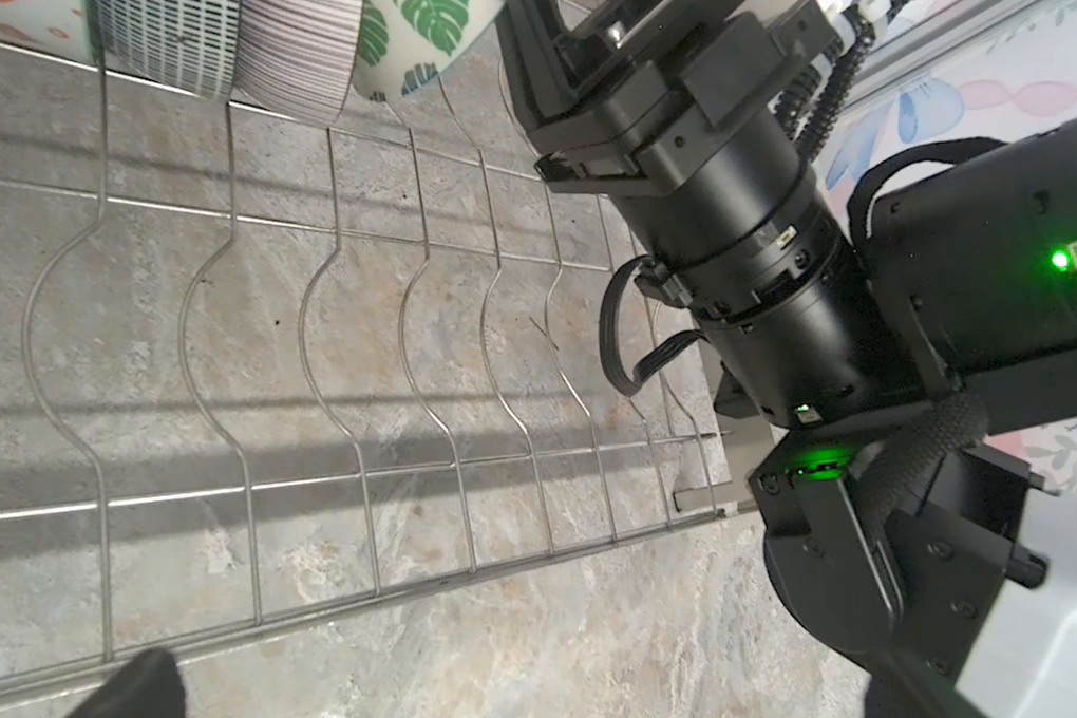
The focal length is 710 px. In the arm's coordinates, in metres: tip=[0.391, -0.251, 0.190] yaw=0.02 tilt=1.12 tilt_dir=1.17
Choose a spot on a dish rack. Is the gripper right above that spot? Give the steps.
Dish rack: at (137, 364)
Going straight down, the gripper lands at: (143, 698)
Gap right in the image ≈ -0.025 m
Gap up in the image ≈ 0.093 m
Image right, in the arm's axes = (cos(yaw), sin(yaw)) = (cos(0.02), sin(0.02)) = (1.000, 0.020)
Image up, in the arm's axes = (-sin(yaw), cos(yaw)) = (-0.020, 1.000)
Move = gap right × image right + gap up × image up = -0.025 × (1.000, 0.020) + 0.093 × (-0.020, 1.000) = (-0.027, 0.092) m
Target = tip + move = (0.391, -0.251) + (-0.027, 0.092) = (0.364, -0.159) m
Length of the move = √((-0.027)² + 0.092²) = 0.096 m
Lined up (within 0.02 m)? 0.096 ≥ 0.02, so no
